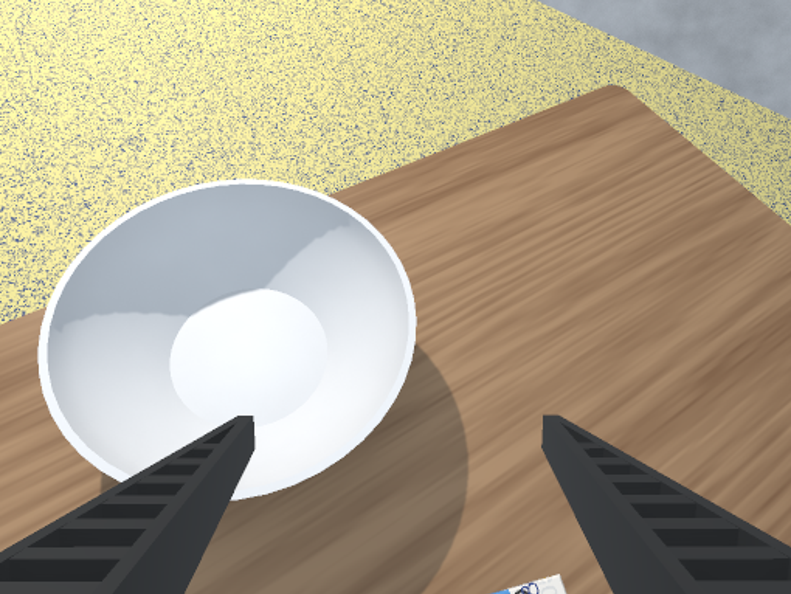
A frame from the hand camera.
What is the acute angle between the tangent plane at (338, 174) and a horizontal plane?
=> 0°
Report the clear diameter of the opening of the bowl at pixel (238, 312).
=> 0.132 m
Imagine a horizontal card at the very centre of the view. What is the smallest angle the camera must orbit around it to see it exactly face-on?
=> 32°
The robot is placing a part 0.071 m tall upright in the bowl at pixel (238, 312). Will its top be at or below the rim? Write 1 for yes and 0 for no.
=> 0
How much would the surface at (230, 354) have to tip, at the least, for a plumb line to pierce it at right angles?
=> 0°
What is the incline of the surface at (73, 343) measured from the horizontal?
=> 57°
